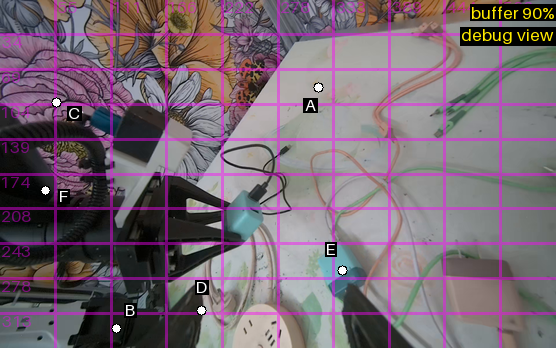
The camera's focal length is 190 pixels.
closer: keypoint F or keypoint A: keypoint F
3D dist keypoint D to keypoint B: 15 in
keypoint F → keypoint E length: 11 in
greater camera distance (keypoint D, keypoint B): keypoint B
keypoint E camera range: 9 in
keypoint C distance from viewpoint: 17 in
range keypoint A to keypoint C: 23 in
